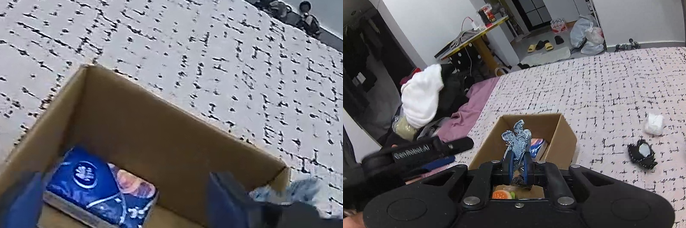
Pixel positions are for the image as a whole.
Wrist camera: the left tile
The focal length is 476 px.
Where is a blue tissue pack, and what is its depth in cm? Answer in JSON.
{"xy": [101, 197], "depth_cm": 31.3}
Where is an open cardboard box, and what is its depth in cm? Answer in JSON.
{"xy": [182, 131], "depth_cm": 30.9}
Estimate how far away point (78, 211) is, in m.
0.31
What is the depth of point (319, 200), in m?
0.44
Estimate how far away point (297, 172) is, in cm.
45.6
